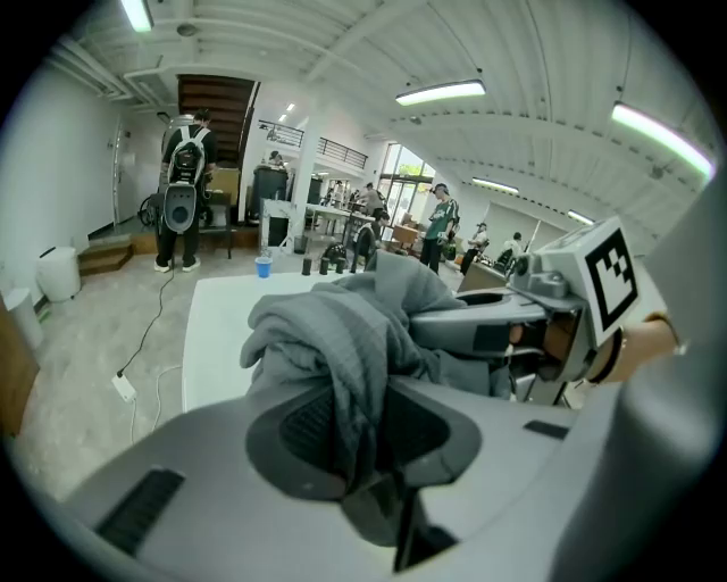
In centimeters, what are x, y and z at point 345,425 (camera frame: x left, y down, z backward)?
(0.7, 6.6, -7.0)

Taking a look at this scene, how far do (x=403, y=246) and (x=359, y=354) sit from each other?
4.937m

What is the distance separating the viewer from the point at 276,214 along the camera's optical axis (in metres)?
2.051

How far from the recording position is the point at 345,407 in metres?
0.071

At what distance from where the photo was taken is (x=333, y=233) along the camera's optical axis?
3362 mm

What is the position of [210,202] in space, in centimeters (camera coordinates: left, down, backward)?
(178.7, -104.5, -150.7)

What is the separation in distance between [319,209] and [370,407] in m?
2.991

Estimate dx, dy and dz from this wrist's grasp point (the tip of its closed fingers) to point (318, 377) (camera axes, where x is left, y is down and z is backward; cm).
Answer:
(2.9, -1.0, 3.1)

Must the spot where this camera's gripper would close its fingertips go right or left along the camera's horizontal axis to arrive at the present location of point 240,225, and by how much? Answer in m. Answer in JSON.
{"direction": "left", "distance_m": 1.916}

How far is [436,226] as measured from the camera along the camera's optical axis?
2.365m

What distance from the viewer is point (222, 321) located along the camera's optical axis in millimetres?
468

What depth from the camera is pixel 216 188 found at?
1.689m

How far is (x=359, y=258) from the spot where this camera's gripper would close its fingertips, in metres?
2.887

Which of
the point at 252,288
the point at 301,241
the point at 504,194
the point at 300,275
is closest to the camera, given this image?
the point at 252,288

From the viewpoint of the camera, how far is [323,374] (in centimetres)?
7.9

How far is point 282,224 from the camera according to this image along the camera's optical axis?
2165mm

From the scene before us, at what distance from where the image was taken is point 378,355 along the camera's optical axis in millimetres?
80

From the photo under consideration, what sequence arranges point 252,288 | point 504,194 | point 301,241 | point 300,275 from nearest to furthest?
1. point 252,288
2. point 300,275
3. point 301,241
4. point 504,194

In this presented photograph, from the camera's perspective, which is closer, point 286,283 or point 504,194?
point 286,283

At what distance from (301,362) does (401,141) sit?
4487mm

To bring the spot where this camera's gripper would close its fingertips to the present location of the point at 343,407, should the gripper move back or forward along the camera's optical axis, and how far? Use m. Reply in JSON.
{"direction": "back", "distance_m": 0.039}

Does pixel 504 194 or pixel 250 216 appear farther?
pixel 504 194

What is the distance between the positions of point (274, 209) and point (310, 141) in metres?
1.301

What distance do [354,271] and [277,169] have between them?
8.542ft

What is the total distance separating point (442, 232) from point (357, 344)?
8.738ft

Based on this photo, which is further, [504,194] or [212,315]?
[504,194]

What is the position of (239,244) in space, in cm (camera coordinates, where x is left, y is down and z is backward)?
(188.2, -70.5, -227.1)
